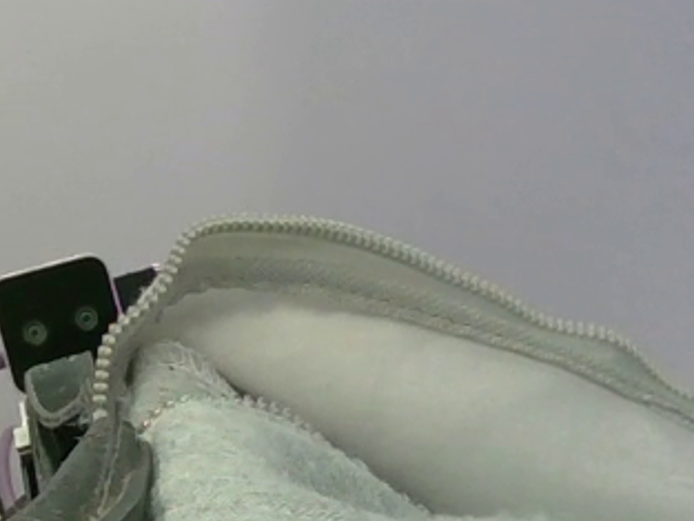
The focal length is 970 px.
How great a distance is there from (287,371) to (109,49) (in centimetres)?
60.6

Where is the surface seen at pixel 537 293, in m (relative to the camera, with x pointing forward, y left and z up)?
(0.790, -0.144, -0.027)

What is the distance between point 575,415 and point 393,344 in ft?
0.12

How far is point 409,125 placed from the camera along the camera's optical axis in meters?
0.77

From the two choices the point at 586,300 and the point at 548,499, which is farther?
the point at 586,300

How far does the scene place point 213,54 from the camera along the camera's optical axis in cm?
75.2

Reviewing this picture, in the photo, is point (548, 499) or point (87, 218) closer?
point (548, 499)

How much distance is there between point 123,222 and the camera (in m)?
0.75

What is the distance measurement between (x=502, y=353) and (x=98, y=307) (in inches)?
6.51

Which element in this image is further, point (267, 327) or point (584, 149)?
point (584, 149)

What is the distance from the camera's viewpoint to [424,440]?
0.19 m

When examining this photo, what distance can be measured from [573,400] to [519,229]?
595mm

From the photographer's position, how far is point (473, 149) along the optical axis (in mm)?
779

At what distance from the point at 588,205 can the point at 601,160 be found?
0.04 metres

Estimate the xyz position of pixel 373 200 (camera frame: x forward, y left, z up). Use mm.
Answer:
(772, -17, 46)

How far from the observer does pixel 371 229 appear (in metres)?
0.77

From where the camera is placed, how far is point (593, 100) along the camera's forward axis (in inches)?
31.03

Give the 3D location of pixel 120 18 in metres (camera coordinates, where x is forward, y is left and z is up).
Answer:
(0.742, 0.177, 0.188)

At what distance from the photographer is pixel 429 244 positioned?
77.8 cm

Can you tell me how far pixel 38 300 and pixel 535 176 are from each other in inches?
21.07

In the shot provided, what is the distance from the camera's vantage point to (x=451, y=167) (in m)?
0.78
